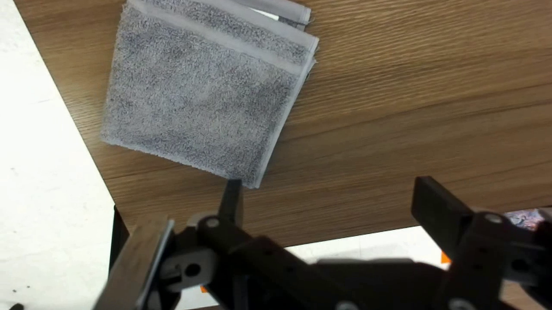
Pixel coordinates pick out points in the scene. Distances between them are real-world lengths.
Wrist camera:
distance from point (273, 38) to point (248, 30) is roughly 0.022 m
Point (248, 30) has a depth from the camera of 0.269 m.
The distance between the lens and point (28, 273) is 1.368 m.
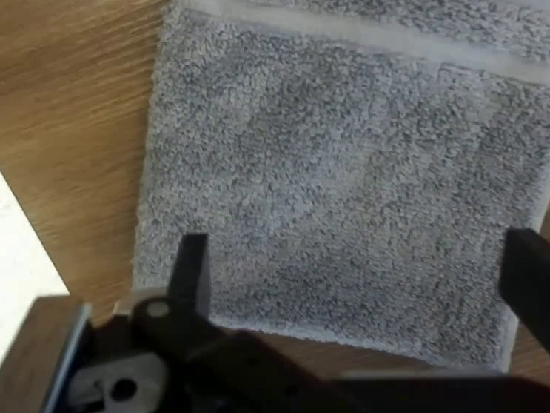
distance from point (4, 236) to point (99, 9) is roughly 0.900 m
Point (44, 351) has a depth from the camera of 0.099 m.
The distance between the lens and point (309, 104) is 0.210 m.
